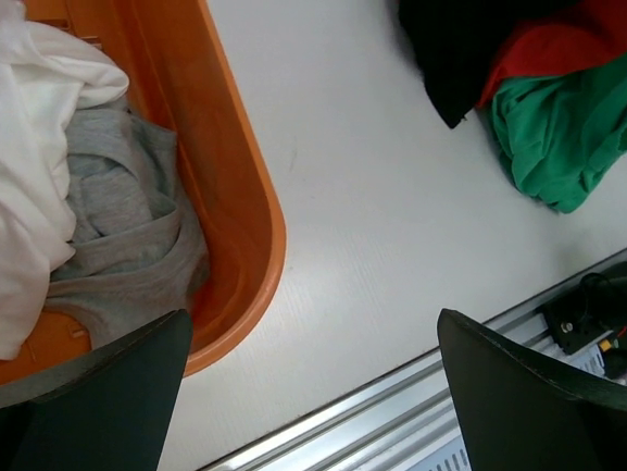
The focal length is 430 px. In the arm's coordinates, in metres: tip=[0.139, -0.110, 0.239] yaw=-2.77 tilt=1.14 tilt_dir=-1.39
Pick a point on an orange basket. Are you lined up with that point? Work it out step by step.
Orange basket: pixel (245, 207)
Spot straight below the gripper: (260, 330)
Error right in the image ≈ -0.005 m
Error up in the image ≈ 0.074 m
Image right, in the arm's axes = (cos(yaw), sin(yaw)) = (cos(-2.77), sin(-2.77)) = (-0.932, -0.363)
Image up, in the arm's axes = (-sin(yaw), cos(yaw)) = (0.363, -0.932)
Move = error right × image right + error up × image up = -0.005 × (-0.932, -0.363) + 0.074 × (0.363, -0.932) = (0.032, -0.067) m
Goal = tip + move = (0.139, -0.110) + (0.032, -0.067) = (0.171, -0.177) m
Distance to move = √(0.032² + (-0.067)²) = 0.074 m
Lined up (within 0.02 m)? 0.074 ≥ 0.02, so no
